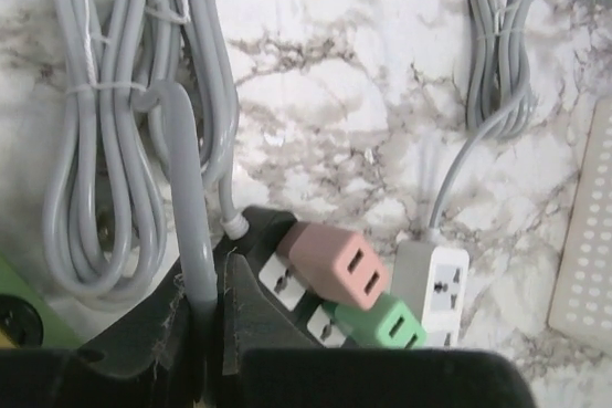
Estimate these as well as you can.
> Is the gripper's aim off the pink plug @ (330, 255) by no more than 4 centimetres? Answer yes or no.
No.
